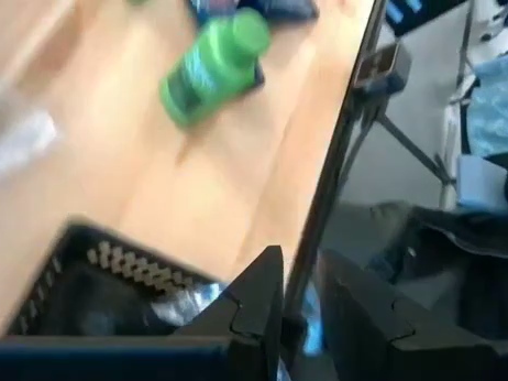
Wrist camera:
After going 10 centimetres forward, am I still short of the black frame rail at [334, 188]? yes
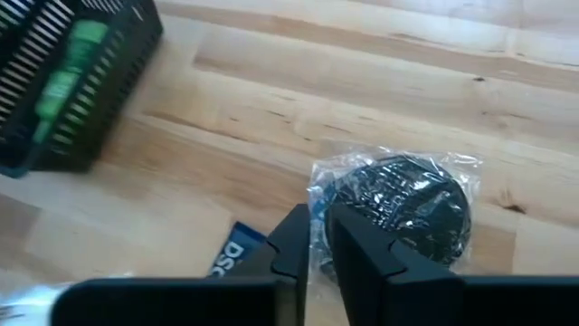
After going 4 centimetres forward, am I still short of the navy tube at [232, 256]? yes
